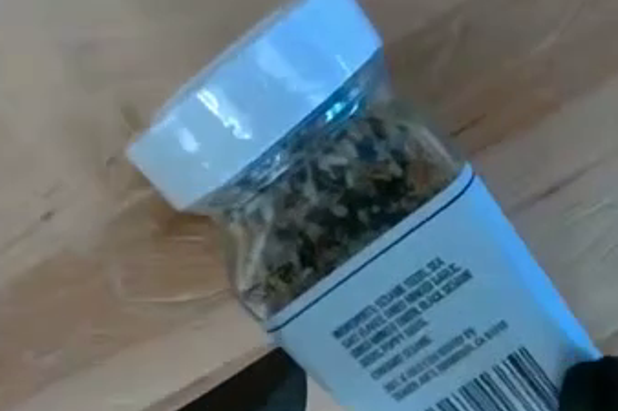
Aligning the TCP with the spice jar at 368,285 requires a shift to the left.
